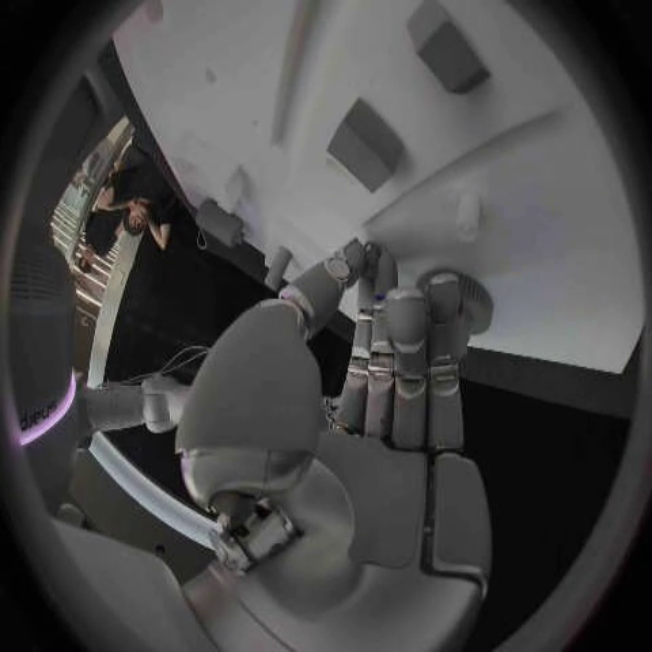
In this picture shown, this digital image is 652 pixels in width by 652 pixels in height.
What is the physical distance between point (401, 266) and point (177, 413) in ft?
1.620

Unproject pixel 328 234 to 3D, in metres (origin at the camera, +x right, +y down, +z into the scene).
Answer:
(-0.001, -0.061, 0.144)

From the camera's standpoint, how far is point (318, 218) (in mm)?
131

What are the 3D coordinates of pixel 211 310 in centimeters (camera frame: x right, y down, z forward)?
(-93.2, -10.7, 129.3)

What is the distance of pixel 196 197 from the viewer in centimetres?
20.5

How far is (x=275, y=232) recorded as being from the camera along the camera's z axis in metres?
0.174

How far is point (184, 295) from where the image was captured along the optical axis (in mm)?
1124

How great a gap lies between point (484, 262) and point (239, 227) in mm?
256

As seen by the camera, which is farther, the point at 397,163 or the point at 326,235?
the point at 326,235

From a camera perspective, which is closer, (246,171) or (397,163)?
(397,163)

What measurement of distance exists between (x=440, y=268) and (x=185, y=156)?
0.663 ft

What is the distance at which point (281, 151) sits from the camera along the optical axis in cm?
9.0

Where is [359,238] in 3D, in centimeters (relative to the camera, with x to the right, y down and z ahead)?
(2.2, -5.2, 12.8)

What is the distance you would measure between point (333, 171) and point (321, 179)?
0.013 m

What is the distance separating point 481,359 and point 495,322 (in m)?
0.098

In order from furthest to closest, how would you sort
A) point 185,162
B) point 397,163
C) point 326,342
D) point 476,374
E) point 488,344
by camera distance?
point 326,342 > point 476,374 > point 488,344 > point 185,162 > point 397,163

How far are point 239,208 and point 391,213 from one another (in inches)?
7.03

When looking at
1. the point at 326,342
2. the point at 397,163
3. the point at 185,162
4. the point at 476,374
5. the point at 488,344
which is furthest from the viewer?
the point at 326,342

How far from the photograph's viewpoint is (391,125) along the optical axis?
4.7cm

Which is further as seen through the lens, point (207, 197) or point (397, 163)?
point (207, 197)

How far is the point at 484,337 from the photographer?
0.455ft

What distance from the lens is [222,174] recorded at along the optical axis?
113 mm

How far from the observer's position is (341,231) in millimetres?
131
